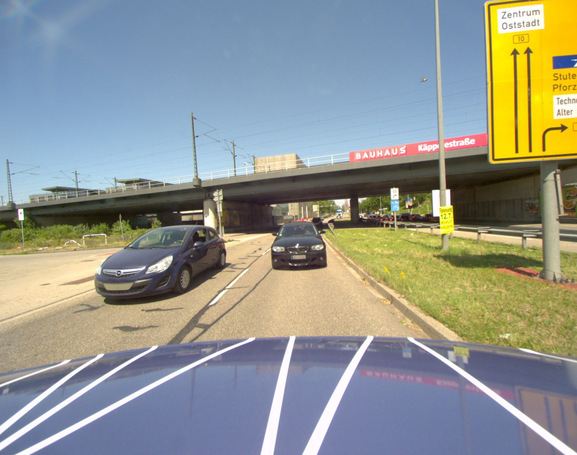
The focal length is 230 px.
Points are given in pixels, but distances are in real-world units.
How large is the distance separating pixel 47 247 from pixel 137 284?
87.3 ft

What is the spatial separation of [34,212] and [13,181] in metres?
6.25

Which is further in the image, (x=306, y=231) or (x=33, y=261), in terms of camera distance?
(x=33, y=261)

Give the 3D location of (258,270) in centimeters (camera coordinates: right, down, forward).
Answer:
(-98, 142, 765)

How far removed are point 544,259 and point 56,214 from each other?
226 feet

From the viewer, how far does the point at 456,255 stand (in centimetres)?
786

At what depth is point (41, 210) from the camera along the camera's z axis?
44990 millimetres

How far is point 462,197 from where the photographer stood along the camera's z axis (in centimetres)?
3432

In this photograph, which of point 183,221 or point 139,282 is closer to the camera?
point 139,282

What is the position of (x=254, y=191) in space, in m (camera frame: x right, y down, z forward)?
(-4.12, -4.47, 28.33)

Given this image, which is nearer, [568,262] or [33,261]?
[568,262]

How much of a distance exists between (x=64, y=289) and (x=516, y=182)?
35.3 metres

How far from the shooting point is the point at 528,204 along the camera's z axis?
73.4 ft

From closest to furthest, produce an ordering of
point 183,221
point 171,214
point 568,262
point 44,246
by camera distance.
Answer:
point 568,262 → point 44,246 → point 171,214 → point 183,221

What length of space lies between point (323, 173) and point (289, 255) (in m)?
17.7

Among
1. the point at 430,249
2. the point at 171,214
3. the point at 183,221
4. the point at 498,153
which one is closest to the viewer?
the point at 498,153

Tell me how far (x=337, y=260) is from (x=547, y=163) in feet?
19.7

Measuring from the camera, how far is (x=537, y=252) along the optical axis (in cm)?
774

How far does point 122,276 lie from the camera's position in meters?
4.34

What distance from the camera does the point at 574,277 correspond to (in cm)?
514

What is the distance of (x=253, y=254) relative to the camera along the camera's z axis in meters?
11.6

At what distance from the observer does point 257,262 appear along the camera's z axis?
906 cm

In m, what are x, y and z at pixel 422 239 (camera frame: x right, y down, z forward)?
(7.63, 0.69, 12.98)
